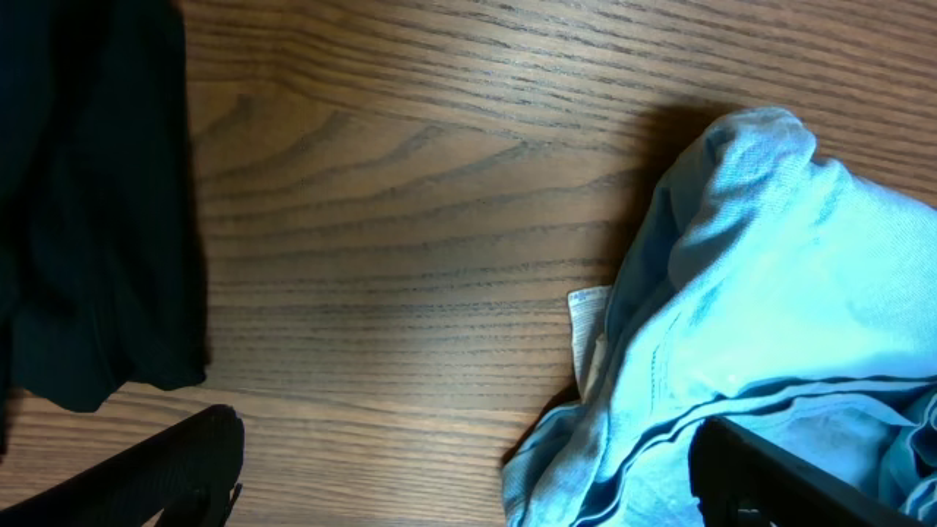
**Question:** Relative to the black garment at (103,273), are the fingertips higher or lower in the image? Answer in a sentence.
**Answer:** In the image, the fingertips appear lower than the black garment at (103,273).

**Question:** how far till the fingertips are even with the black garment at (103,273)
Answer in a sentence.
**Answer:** Along the gripper's pointing direction, the black garment at (103,273) lies ahead of the fingertips by 2.4 inches.

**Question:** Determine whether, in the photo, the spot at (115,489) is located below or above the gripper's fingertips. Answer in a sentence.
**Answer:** In the photo, the spot at (115,489) is below the gripper's fingertips.

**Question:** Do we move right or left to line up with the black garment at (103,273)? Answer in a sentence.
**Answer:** To line up with the black garment at (103,273), the gripper must shift left.

